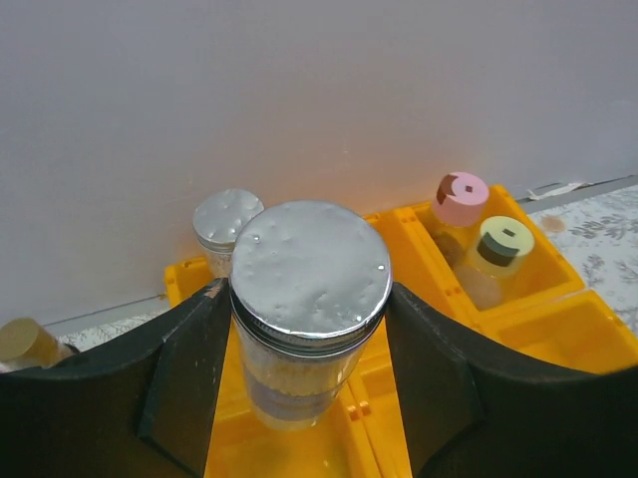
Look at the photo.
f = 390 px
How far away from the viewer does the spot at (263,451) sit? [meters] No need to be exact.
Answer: Around 0.33 meters
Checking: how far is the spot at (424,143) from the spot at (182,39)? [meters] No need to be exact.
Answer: Around 0.26 meters
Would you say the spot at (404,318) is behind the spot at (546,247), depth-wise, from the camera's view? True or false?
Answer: False
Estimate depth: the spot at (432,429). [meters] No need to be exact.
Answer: Around 0.09 meters
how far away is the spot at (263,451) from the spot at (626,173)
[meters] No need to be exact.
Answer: Around 0.63 meters
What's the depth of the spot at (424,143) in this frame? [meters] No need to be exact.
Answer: Around 0.42 meters
